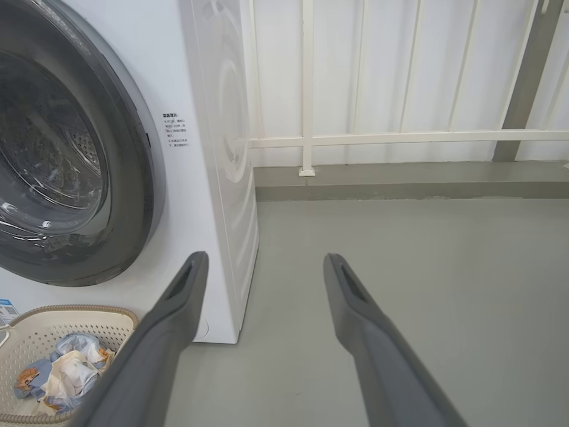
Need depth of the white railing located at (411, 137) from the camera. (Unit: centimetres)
120.3 cm
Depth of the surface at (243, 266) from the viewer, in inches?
26.7 in
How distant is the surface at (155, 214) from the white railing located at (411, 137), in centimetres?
108.0 cm
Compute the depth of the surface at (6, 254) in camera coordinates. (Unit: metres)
0.464 m
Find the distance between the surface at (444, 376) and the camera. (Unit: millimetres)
561 mm
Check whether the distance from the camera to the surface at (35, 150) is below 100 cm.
yes
